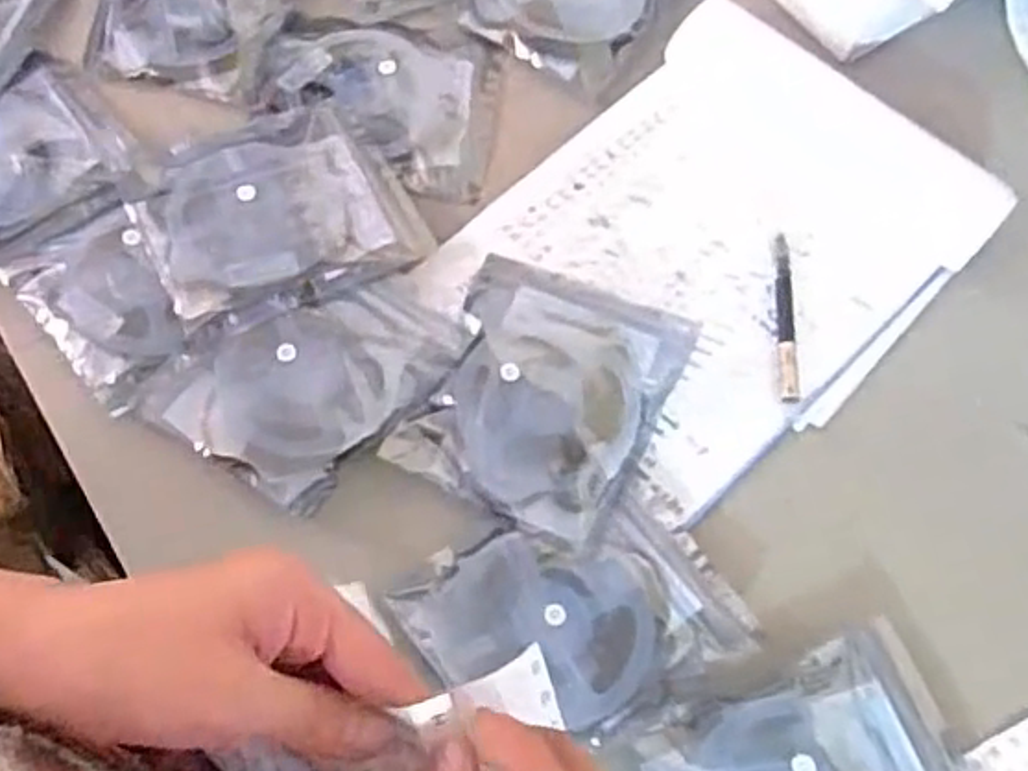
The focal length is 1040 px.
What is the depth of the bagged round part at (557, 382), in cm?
56.7
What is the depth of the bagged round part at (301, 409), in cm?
55.9
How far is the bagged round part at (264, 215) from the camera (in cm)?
60.0
